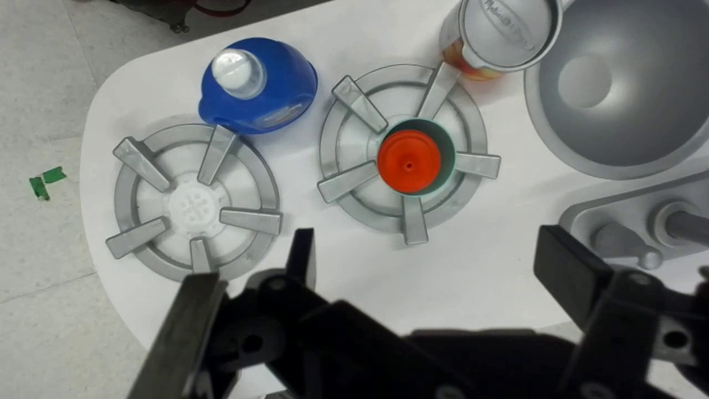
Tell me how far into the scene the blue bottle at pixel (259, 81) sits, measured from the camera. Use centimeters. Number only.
21.3
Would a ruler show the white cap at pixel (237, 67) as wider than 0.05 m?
no
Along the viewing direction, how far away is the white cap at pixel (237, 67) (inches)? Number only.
7.8
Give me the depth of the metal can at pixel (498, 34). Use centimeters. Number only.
26.1
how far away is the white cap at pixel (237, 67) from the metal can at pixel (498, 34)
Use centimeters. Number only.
16.8
